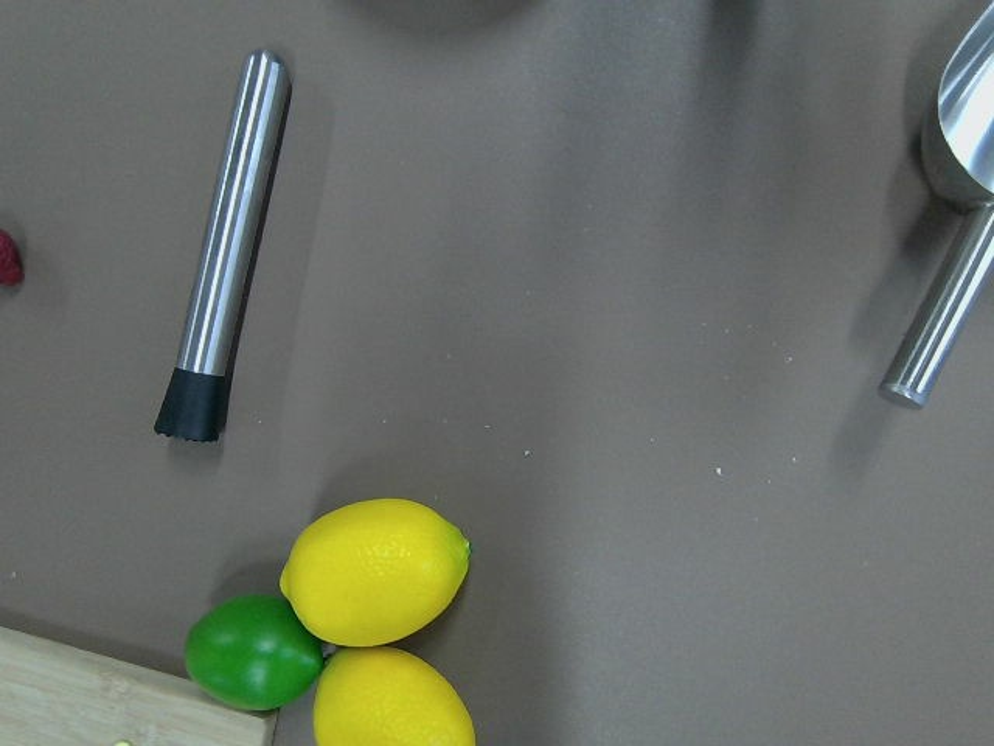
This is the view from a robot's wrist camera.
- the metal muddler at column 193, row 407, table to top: 2.5 cm
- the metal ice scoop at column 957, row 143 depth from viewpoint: 31.8 cm
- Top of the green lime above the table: 4.8 cm
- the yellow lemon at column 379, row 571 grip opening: 8.1 cm
